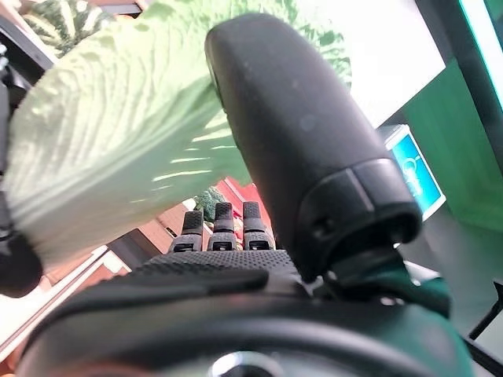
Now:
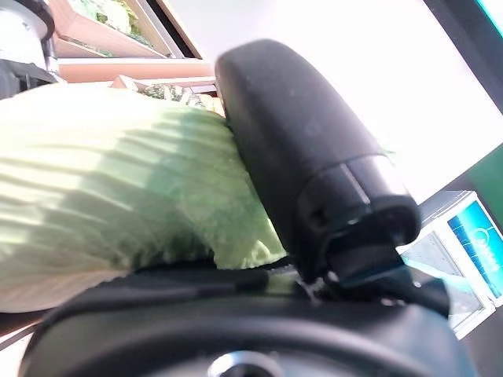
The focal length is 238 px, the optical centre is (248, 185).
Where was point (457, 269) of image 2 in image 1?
hidden
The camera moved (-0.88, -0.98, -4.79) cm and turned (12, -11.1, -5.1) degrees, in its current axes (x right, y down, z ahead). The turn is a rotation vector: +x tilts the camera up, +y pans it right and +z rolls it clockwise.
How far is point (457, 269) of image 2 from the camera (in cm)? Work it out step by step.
Same point in image 1: hidden, so can't triangulate
Estimated depth ≈ 124.9 cm
